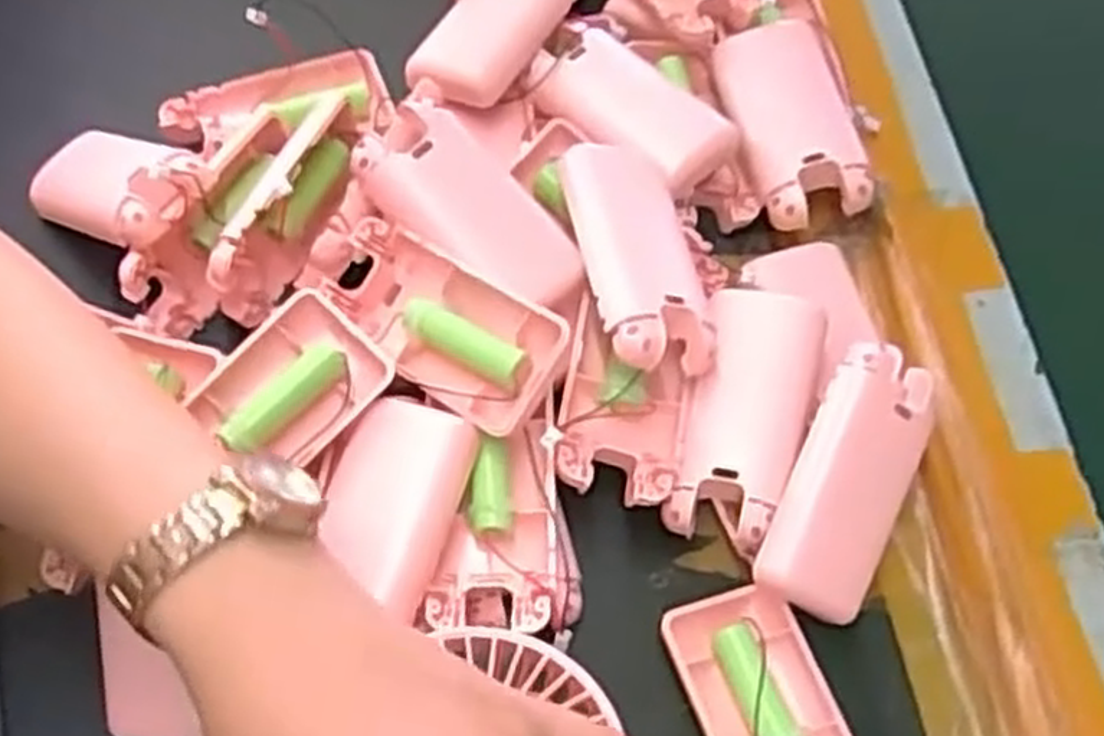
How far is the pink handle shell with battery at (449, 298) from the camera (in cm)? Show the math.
Opposite edges: (310, 259), (551, 389)
Real span ≈ 9.8 cm
Span in pixels = sqrt((551 - 310)^2 + (389 - 259)^2) = 274 px
Focal length ≈ 1090 px
Depth = focal length * real span / span in pixels = 1090 * 9.8 / 274 = 39.0 cm
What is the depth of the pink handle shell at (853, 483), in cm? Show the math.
Opposite edges: (902, 353), (794, 606)
Real span ≈ 9.5 cm
Span in pixels = sqrt((902 - 794)^2 + (606 - 353)^2) = 275 px
Depth = focal length * real span / span in pixels = 1090 * 9.5 / 275 = 37.7 cm
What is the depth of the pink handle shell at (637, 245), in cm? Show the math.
Opposite edges: (614, 145), (686, 376)
Real span ≈ 8.9 cm
Span in pixels = sqrt((686 - 614)^2 + (376 - 145)^2) = 242 px
Depth = focal length * real span / span in pixels = 1090 * 8.9 / 242 = 40.1 cm
